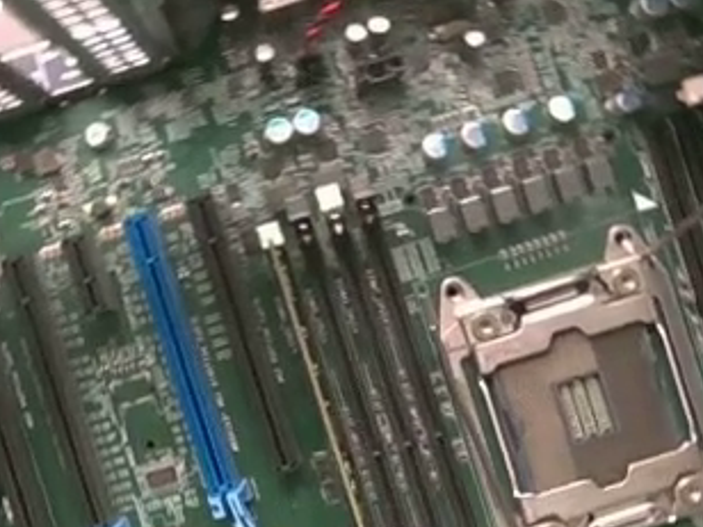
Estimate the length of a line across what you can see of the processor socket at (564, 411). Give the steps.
True size ≈ 7.6 cm
Edges: (470, 441), (696, 370)
Apparent size = √((696 − 470)² + (441 − 370)²) = 237 px
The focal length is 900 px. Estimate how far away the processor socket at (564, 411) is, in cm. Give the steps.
Depth = focal length × true size ÷ apparent size = 900 × 7.6 ÷ 237 = 28.9 cm
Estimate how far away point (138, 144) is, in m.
0.290
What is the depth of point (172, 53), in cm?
28.0
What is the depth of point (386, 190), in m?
0.290
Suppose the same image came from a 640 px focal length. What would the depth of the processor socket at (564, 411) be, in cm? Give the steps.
Depth = focal length × true size ÷ apparent size = 640 × 7.6 ÷ 237 = 20.5 cm
